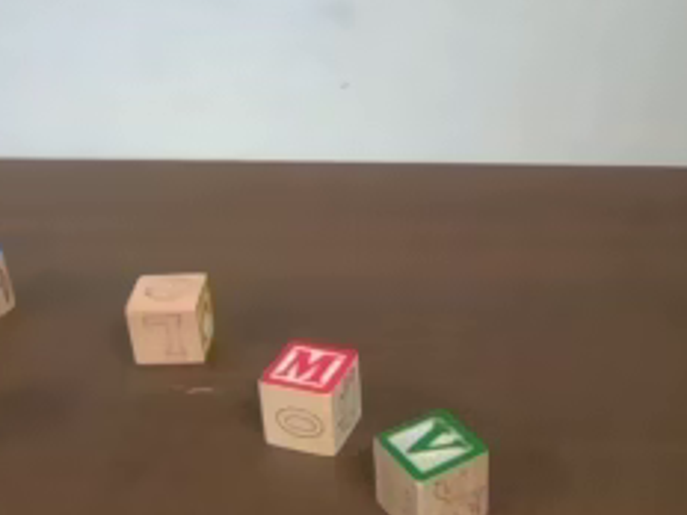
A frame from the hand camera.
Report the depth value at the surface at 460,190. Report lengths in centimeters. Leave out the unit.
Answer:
58.4
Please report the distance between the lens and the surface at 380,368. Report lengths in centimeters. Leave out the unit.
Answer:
42.7
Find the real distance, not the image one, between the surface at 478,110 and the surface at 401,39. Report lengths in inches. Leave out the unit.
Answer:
2.6
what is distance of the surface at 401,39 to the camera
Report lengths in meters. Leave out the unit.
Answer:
0.589
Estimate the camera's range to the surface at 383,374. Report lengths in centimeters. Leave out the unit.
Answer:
42.2
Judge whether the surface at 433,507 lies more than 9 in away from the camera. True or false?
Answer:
true
